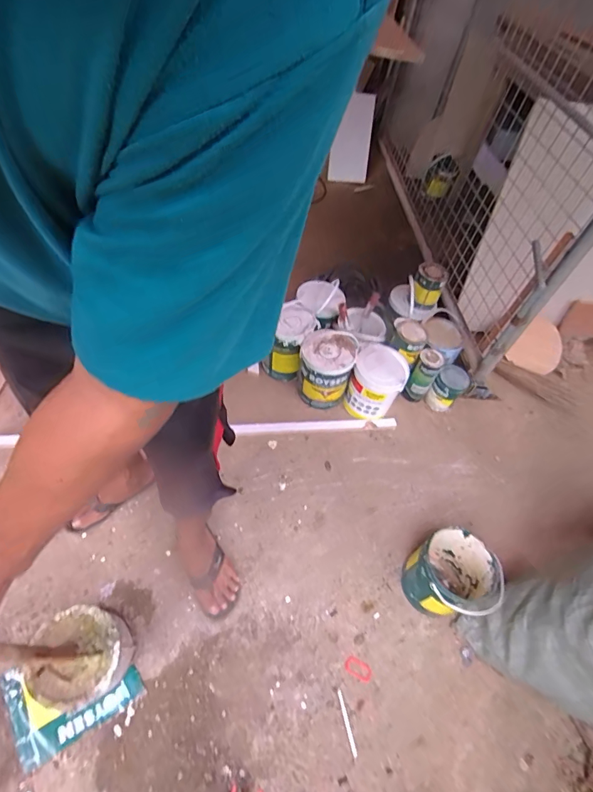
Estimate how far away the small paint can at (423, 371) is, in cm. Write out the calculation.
Edges: (437, 351), (407, 400)
Actual span ≈ 19.9 cm
Span in pixels = √((437 - 407)² + (400 - 351)²) = 57 px
Focal length ≈ 410 px
Distance = focal length × actual span / span in pixels = 410 × 19.9 / 57 = 143.1 cm
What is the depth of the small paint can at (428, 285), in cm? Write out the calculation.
Edges: (429, 262), (429, 309)
Actual span ≈ 16.6 cm
Span in pixels = 309 - 262 = 47 px
Distance = focal length × actual span / span in pixels = 410 × 16.6 / 47 = 144.8 cm
